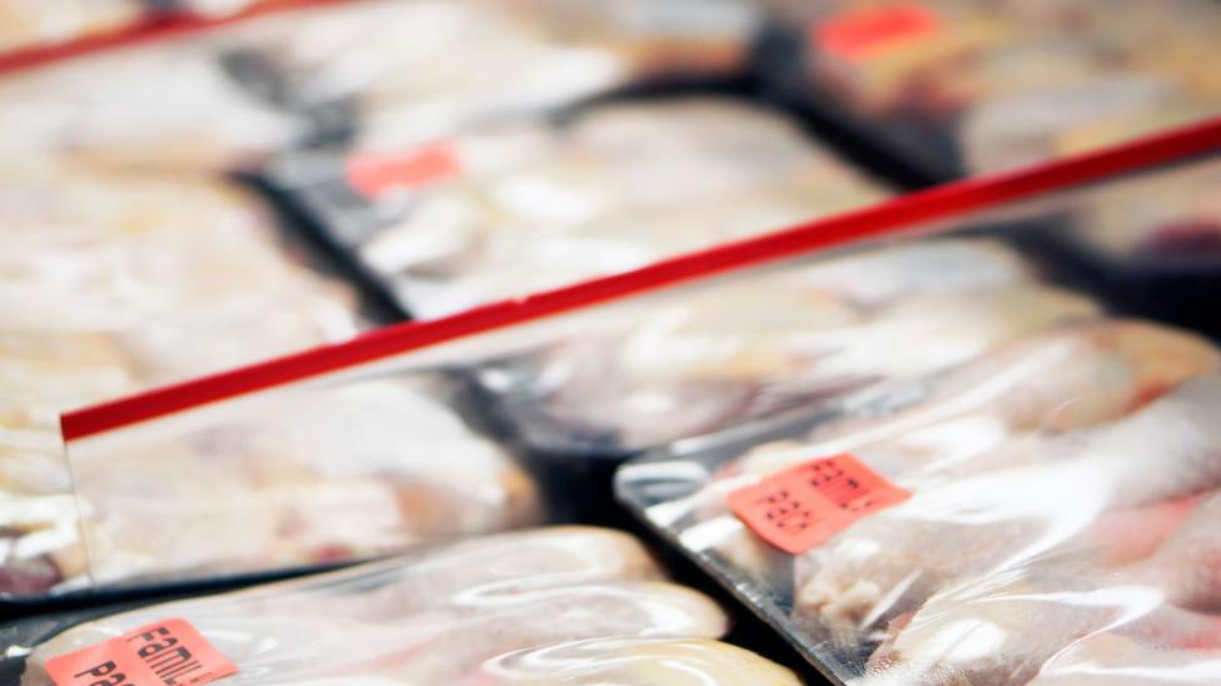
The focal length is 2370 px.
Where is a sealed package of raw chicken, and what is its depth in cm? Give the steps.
Position in the image: (570, 197)
Edge pixels: (308, 210), (882, 187)
Apparent span = sqrt((882 - 308)**2 + (210 - 187)**2) = 574 px
Physical span ~ 24.2 cm
Distance from the camera = focal length * physical span / apparent span = 2370 * 24.2 / 574 = 99.9 cm
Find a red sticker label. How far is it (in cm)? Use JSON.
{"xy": [137, 669], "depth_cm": 67.6}
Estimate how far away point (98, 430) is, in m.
0.719
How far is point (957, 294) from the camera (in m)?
0.842
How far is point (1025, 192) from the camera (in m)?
0.831
